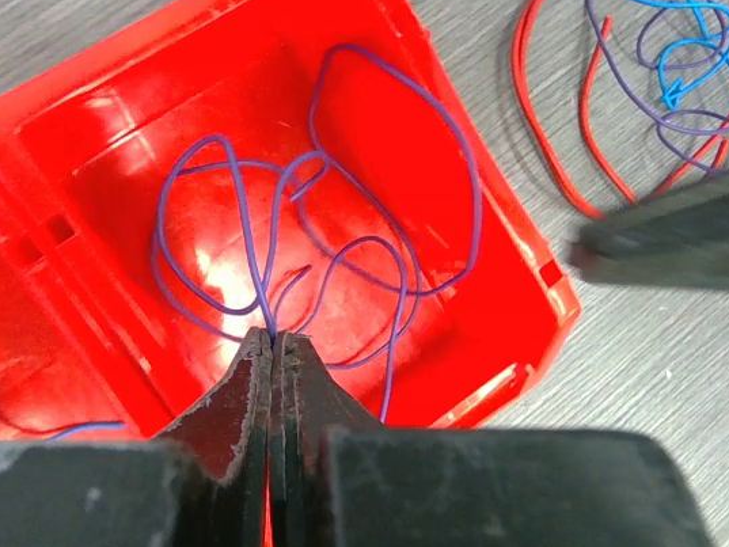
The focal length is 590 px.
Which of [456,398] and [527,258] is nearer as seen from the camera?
[527,258]

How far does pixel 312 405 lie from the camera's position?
3.68 inches

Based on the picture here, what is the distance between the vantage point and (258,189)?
23.2 cm

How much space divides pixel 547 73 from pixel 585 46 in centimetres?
2.4

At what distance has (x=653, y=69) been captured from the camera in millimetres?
296

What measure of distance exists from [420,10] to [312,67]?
0.067 m

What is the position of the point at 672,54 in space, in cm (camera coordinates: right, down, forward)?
(14.6, -10.5, 29.9)

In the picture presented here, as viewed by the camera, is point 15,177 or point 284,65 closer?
point 15,177

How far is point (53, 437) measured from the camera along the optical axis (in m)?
0.208

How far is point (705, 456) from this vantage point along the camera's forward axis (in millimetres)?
320

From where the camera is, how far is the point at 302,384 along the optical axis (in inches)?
4.06

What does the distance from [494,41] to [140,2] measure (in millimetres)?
152

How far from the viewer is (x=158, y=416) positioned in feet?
0.494

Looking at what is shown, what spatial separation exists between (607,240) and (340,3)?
125 millimetres

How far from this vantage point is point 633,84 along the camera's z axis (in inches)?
11.52

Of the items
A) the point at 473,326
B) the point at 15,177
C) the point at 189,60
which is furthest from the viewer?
the point at 473,326

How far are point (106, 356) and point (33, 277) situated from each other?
0.027m

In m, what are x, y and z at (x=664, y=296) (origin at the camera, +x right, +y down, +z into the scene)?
(0.145, 0.011, 0.306)

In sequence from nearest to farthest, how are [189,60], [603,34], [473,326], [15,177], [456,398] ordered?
[15,177]
[189,60]
[456,398]
[473,326]
[603,34]

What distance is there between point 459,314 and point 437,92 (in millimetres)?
104

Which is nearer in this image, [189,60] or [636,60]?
[189,60]

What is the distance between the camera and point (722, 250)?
0.251ft

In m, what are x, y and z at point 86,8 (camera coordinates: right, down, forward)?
(-0.105, -0.100, 0.209)
